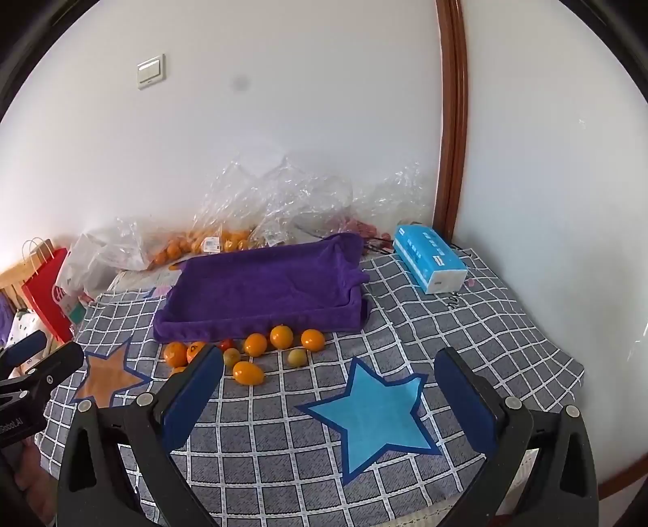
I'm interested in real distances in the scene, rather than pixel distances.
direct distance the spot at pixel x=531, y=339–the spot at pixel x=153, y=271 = 0.838 m.
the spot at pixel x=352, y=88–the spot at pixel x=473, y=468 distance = 0.754 m.
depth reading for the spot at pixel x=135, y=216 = 0.566 m.
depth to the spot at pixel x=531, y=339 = 0.334 m.
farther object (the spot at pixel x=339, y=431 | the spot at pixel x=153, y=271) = The spot at pixel x=153, y=271.
